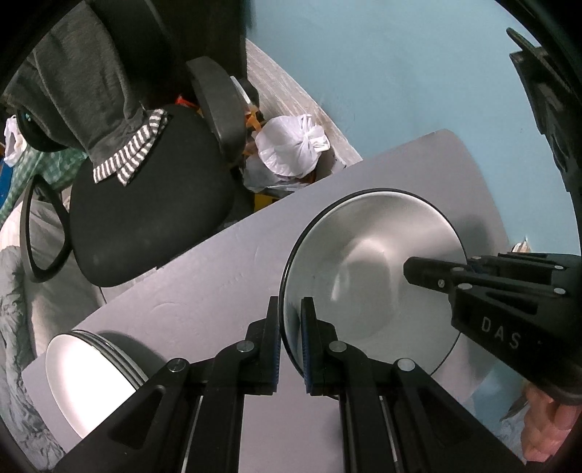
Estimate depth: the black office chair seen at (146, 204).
38.9 centimeters
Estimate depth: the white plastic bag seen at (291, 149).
56.5 centimeters
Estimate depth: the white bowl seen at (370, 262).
14.3 centimeters
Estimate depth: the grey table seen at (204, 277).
17.2 centimeters
